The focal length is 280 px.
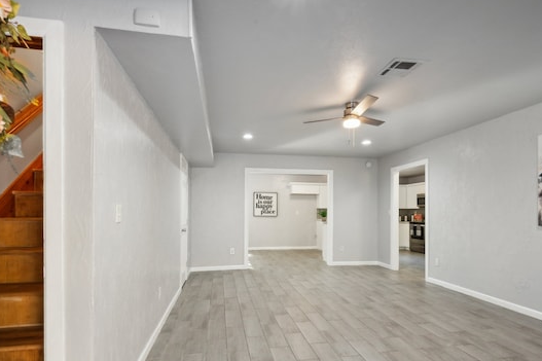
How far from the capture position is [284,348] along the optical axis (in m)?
2.42

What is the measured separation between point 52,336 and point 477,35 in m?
3.06

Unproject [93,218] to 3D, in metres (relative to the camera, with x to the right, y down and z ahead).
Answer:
(-0.87, 0.19, 1.36)

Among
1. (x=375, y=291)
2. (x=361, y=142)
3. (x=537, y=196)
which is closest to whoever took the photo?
(x=537, y=196)

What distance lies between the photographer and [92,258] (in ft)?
4.42

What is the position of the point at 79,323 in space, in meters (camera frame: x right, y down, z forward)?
(-0.93, 0.70, 1.32)

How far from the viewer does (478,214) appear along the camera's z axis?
391cm

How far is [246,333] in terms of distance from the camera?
269cm

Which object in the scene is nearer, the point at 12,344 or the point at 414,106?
the point at 12,344

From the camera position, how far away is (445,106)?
3281mm

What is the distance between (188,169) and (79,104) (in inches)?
162

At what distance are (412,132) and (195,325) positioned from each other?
399 centimetres

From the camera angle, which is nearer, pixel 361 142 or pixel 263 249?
pixel 361 142

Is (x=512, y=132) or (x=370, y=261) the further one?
(x=370, y=261)

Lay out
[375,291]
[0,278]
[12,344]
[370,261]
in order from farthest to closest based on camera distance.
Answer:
[370,261], [375,291], [0,278], [12,344]

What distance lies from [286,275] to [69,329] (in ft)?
13.8

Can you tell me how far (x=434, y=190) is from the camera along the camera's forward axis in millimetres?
4738

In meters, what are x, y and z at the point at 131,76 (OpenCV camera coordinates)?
(-0.94, -0.69, 1.91)

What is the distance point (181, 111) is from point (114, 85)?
91 cm

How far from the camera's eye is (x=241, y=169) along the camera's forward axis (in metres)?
5.86

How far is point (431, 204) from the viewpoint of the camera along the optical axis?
4797 mm

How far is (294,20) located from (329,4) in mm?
229

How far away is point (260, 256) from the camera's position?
7102mm
